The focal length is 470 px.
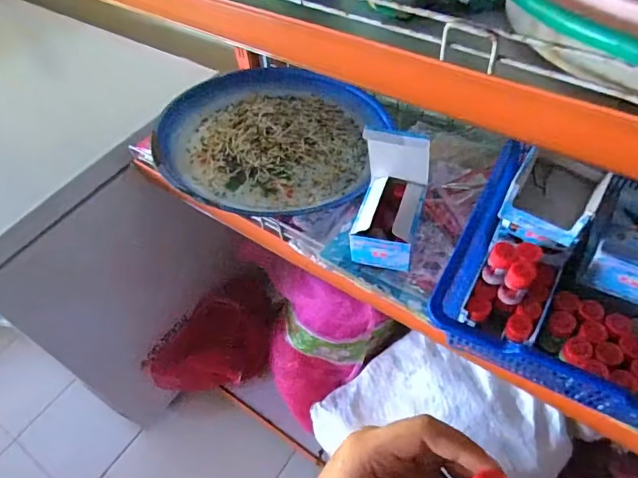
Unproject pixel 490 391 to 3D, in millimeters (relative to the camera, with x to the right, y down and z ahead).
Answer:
(307, 273, 832)

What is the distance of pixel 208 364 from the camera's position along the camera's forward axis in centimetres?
131.8

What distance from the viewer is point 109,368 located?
1.133 m

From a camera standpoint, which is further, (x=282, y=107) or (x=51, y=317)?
(x=51, y=317)

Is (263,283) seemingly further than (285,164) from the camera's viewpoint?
Yes

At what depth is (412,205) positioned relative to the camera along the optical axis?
1.895 ft

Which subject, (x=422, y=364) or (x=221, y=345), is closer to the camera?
(x=422, y=364)

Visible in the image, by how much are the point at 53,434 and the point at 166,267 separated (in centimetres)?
78.0

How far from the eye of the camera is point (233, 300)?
130.9 cm

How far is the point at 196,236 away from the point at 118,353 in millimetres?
344

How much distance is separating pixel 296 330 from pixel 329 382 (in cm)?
16.8

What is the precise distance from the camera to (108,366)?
1128mm

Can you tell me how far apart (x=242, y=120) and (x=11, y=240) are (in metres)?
0.437

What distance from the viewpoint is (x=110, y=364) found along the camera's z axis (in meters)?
1.130

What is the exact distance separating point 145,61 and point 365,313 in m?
1.403

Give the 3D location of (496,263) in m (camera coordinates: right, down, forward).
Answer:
(0.184, 0.026, 0.481)

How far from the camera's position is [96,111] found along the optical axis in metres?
1.827

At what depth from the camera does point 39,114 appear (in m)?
1.656

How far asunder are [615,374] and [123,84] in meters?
1.854

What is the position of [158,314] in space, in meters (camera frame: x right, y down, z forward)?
(-0.412, 0.194, 1.193)

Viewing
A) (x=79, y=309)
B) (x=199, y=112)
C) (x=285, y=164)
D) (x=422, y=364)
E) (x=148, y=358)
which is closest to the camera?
(x=285, y=164)

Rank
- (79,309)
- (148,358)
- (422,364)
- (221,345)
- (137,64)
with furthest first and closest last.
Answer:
(137,64), (221,345), (148,358), (79,309), (422,364)

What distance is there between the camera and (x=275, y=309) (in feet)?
4.468
